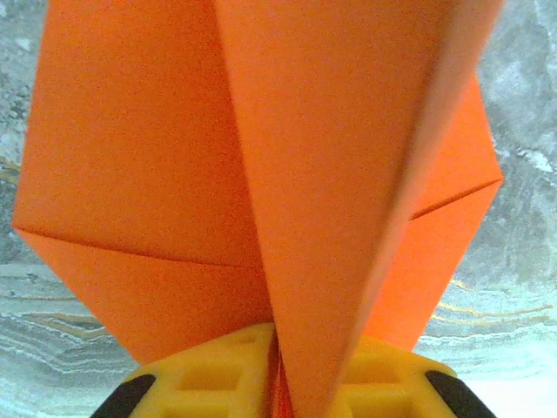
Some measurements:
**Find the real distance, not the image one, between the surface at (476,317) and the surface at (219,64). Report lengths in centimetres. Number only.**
9.5

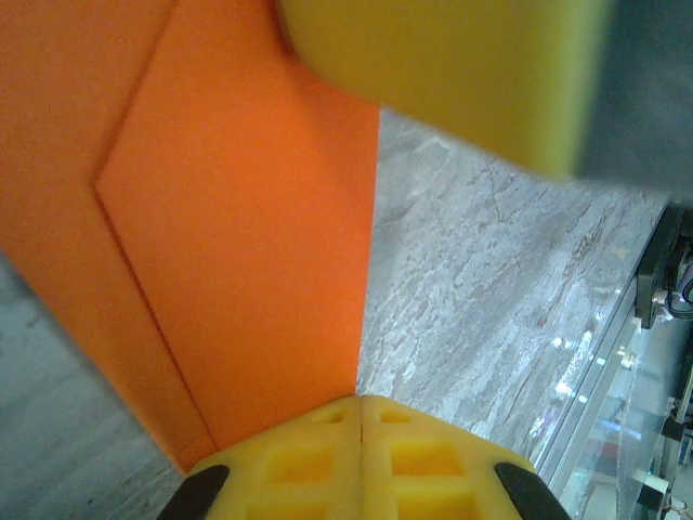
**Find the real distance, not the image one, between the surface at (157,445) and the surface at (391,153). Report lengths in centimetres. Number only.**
6.6

